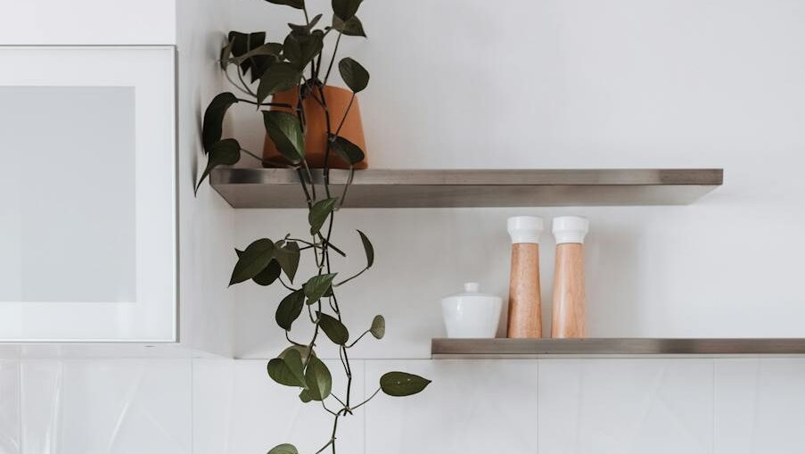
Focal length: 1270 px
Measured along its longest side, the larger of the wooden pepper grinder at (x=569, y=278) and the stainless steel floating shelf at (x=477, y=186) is the stainless steel floating shelf.
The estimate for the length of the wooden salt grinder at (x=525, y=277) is 0.18 m.
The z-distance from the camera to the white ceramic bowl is 1.87 m.
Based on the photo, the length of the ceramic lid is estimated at 0.08 m.
